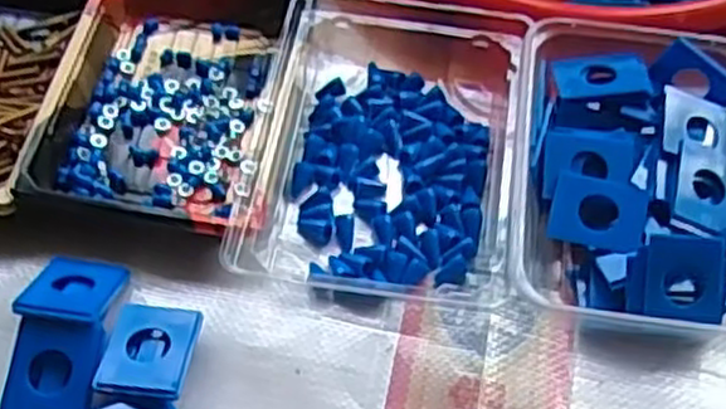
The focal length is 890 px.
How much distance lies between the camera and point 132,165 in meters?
0.43

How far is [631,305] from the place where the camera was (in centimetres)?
37.1

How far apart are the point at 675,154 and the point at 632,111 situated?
3.3 centimetres

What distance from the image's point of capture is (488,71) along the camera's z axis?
48.0 cm

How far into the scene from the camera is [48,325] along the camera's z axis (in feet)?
1.17

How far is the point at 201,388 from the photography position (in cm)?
36.2

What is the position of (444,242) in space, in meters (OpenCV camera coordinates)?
(0.037, 0.018, 0.405)

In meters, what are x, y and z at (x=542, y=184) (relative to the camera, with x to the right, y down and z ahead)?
(0.081, -0.008, 0.405)

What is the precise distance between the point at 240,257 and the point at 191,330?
3.6 cm

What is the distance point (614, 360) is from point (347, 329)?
0.379ft

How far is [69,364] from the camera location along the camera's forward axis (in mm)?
352

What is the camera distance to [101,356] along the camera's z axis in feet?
1.16

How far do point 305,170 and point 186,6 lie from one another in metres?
0.13

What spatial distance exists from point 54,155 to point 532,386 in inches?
9.61

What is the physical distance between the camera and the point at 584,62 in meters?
0.44

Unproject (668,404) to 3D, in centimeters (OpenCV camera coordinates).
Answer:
(12.7, 8.3, 36.2)

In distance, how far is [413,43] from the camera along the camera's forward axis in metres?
0.50
